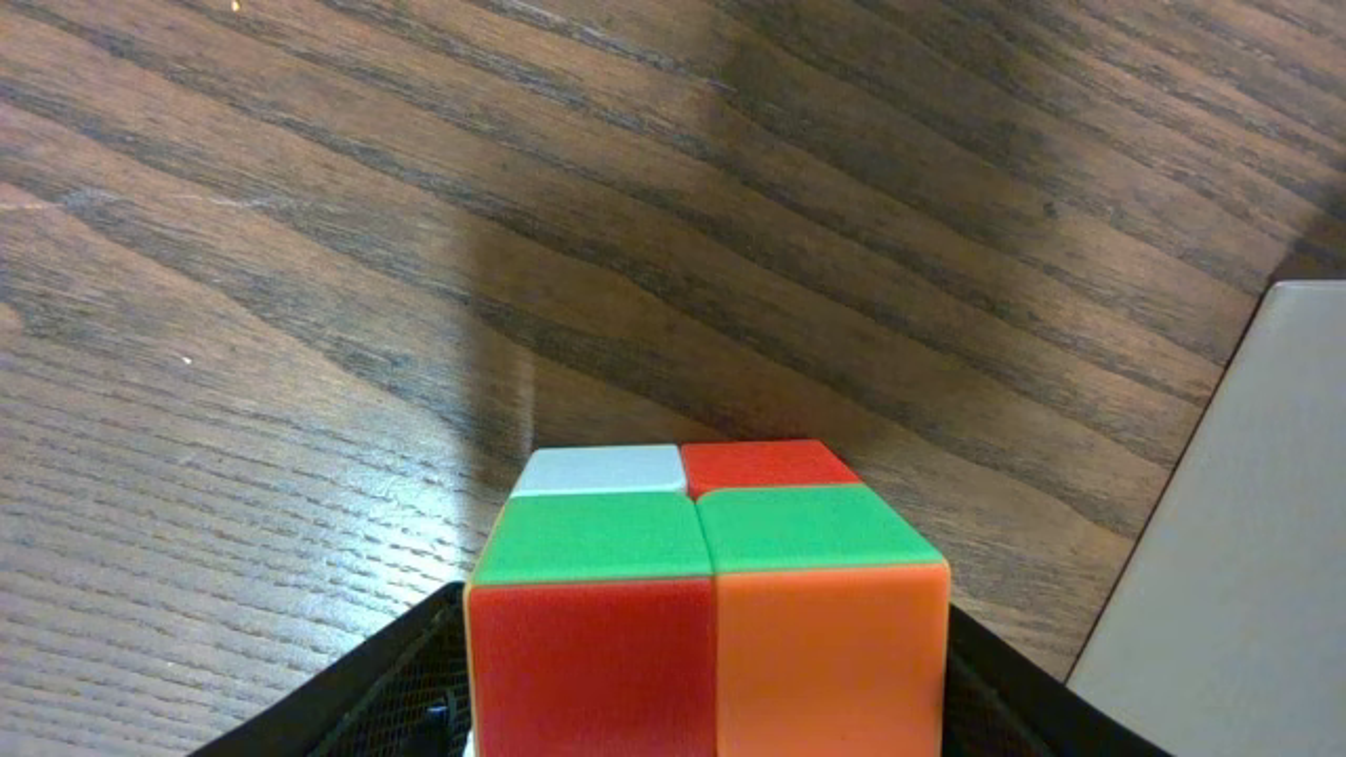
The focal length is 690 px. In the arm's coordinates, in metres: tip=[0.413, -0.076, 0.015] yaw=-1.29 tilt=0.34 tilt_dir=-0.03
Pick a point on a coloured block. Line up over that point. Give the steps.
Coloured block: pixel (737, 463)
Where the gripper would land: (671, 621)
Gap right in the picture ≈ 0.011 m
Gap up in the picture ≈ 0.020 m
Picture right, in the arm's axes = (cos(yaw), sin(yaw)) = (cos(-1.29), sin(-1.29)) = (0.277, -0.961)
Picture up, in the arm's axes = (-sin(yaw), cos(yaw)) = (0.961, 0.277)
Move = gap right × picture right + gap up × picture up = 0.011 × (0.277, -0.961) + 0.020 × (0.961, 0.277) = (0.022, -0.005) m
Goal = tip + move = (0.413, -0.076) + (0.022, -0.005) = (0.435, -0.081) m
Distance to move = √(0.022² + (-0.005)²) = 0.023 m
Lined up before moving (within 0.02 m)? 0.023 ≥ 0.02, so no
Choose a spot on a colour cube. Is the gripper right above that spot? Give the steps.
Colour cube: pixel (711, 627)
Where the gripper would land: (671, 621)
Gap right in the picture ≈ 0.002 m
Gap up in the picture ≈ 0.011 m
Picture right, in the arm's axes = (cos(yaw), sin(yaw)) = (cos(-1.29), sin(-1.29)) = (0.277, -0.961)
Picture up, in the arm's axes = (-sin(yaw), cos(yaw)) = (0.961, 0.277)
Move = gap right × picture right + gap up × picture up = 0.002 × (0.277, -0.961) + 0.011 × (0.961, 0.277) = (0.011, 0.001) m
Goal = tip + move = (0.413, -0.076) + (0.011, 0.001) = (0.424, -0.075) m
Distance to move = √(0.011² + 0.001²) = 0.011 m
Lined up (within 0.02 m)? 0.011 < 0.02, so yes
